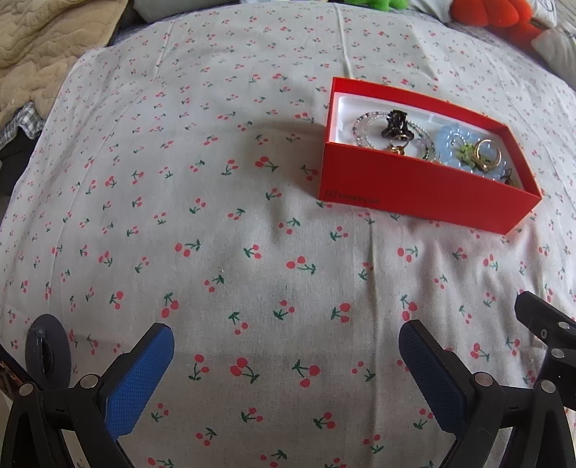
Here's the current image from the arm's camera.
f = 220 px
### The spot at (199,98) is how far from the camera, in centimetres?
27.1

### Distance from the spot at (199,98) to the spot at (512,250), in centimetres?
36.8

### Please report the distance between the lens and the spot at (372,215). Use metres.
0.188

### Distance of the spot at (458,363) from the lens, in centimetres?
7.0

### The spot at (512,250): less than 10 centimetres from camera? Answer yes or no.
no

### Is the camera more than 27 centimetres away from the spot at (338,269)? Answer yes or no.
no

